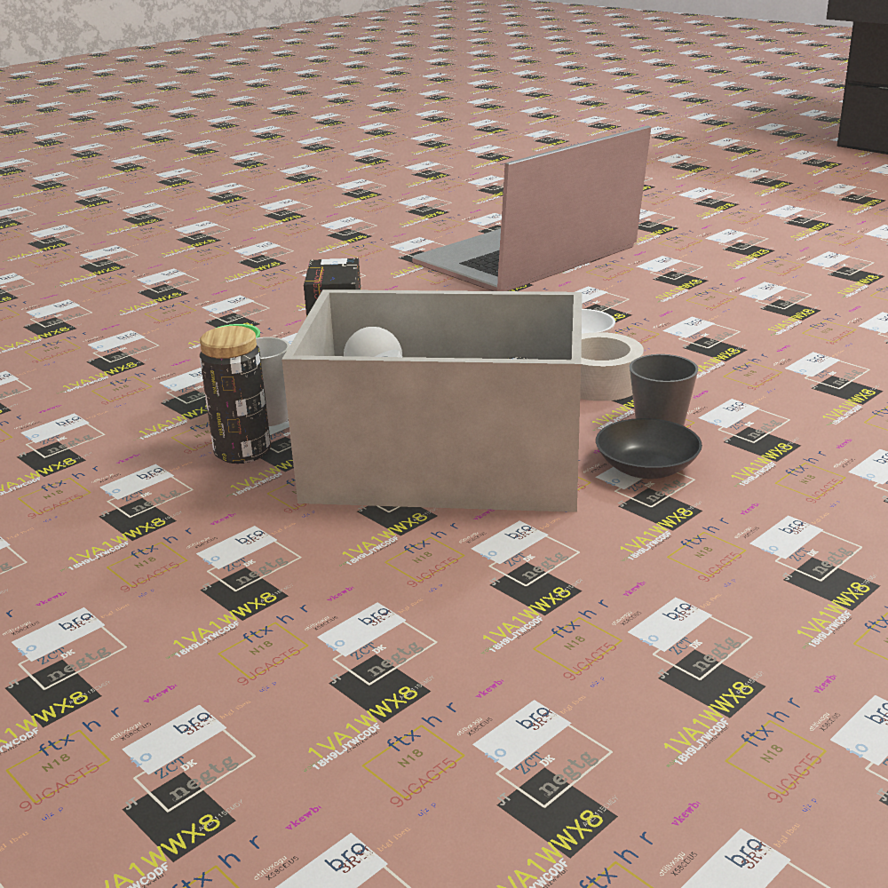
The distance from the camera to the laptop at pixel (555, 214) is one hundred seventy-six centimetres.
The real-world distance between the jar at pixel (234, 394) and the laptop at pixel (555, 214) is approximately seventy-two centimetres.
Between point (375, 706) and the cup at pixel (662, 393), the one lying at greater depth is the cup at pixel (662, 393).
The vector from the cup at pixel (662, 393) to point (375, 706) has a length of fifty-five centimetres.
The jar at pixel (234, 394) is at a depth of one hundred twenty-five centimetres.
The estimated depth of point (83, 352) from the camera is one hundred sixty centimetres.
The range from the camera to point (597, 415) is one hundred thirty-seven centimetres.
